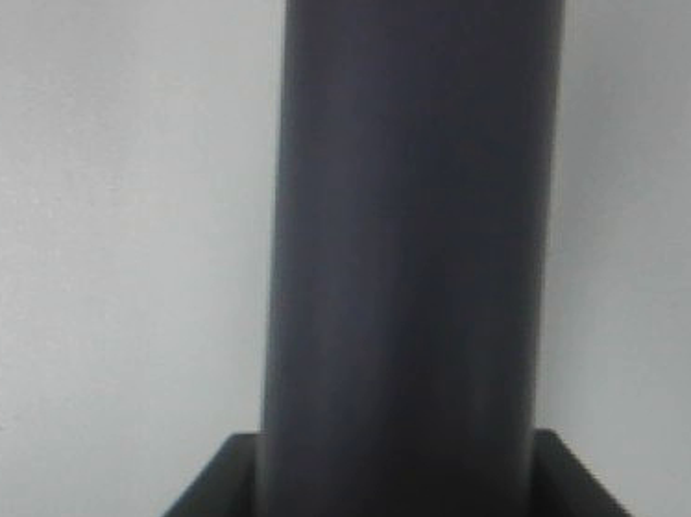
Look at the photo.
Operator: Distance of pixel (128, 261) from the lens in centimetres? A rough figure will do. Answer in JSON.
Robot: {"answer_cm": 27}
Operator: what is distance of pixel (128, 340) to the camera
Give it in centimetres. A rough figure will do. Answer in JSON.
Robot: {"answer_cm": 28}
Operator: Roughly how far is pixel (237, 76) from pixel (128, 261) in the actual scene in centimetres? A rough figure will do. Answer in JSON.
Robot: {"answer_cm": 6}
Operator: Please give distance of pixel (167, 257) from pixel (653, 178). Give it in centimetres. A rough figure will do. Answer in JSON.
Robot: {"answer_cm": 15}
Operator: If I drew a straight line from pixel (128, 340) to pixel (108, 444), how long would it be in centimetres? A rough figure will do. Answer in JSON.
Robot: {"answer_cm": 3}
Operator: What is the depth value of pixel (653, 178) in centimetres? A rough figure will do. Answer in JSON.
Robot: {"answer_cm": 28}
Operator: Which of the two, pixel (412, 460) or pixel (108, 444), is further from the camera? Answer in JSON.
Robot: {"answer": "pixel (108, 444)"}
